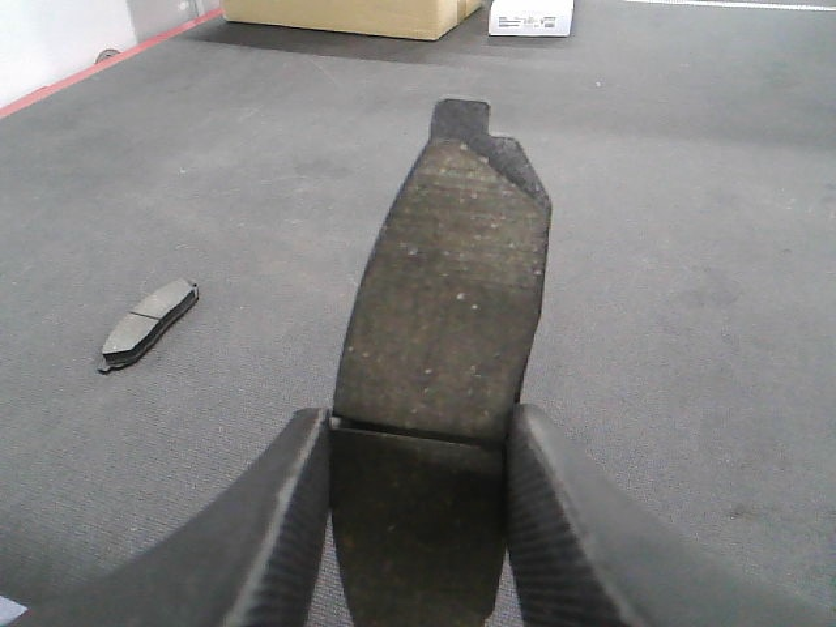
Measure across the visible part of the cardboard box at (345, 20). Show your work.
True size ≈ 46.4 cm
Endpoints: (227, 20), (463, 20)
Size in pixels = 463 - 227 = 236 px
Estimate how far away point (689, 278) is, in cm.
56.7
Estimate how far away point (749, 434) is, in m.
0.43
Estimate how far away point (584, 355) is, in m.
0.50
